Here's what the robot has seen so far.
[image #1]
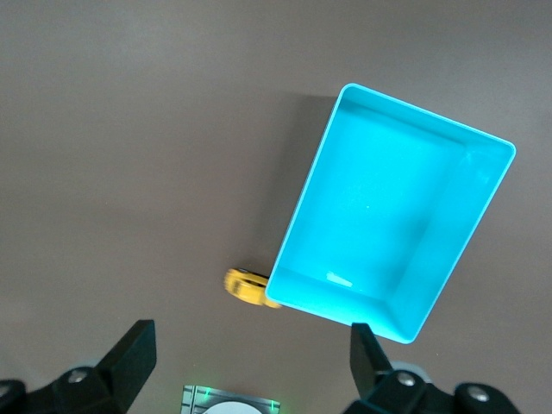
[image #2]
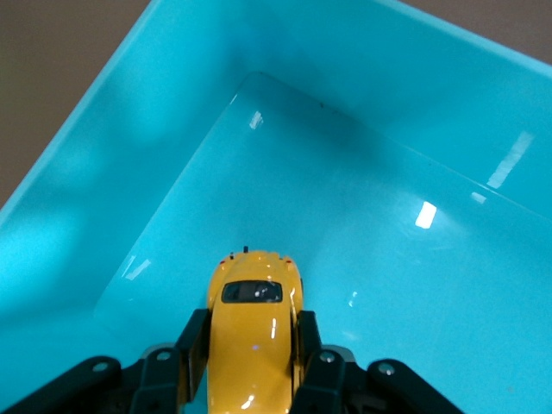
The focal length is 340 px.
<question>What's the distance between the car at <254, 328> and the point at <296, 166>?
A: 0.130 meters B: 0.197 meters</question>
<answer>A</answer>
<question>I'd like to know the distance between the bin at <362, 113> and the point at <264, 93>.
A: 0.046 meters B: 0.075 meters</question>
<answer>B</answer>
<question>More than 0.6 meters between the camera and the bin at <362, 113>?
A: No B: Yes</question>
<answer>A</answer>
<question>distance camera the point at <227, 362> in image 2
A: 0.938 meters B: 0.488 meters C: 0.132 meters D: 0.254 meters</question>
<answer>C</answer>
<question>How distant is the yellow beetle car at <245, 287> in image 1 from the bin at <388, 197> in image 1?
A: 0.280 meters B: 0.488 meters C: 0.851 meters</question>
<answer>A</answer>
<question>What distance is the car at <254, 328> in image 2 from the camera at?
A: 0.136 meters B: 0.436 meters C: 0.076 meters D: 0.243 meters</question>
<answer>A</answer>
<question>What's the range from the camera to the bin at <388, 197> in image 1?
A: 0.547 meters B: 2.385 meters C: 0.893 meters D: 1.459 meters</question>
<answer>A</answer>
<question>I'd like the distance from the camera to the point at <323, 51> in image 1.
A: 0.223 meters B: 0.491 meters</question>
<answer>B</answer>
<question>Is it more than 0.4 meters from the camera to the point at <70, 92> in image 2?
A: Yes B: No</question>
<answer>B</answer>
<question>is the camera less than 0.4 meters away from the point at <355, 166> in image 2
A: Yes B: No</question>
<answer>A</answer>
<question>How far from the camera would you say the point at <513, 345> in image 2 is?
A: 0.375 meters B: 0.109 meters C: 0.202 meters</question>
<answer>C</answer>
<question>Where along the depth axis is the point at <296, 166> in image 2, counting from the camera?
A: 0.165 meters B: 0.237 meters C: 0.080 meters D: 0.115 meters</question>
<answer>B</answer>
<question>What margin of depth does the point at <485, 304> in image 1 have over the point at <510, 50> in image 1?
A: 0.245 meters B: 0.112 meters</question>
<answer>B</answer>
